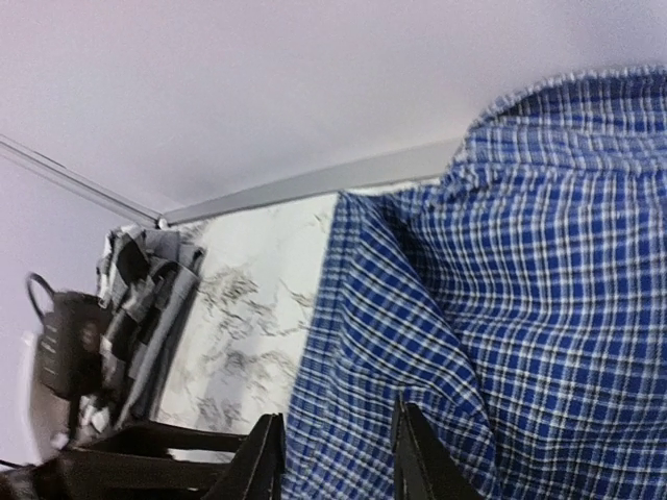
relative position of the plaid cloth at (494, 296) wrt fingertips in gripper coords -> 5.9 cm to the right / 2.1 cm up / 3.5 cm forward.
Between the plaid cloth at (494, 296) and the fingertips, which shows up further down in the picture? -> The fingertips.
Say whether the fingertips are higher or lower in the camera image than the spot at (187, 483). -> Higher.
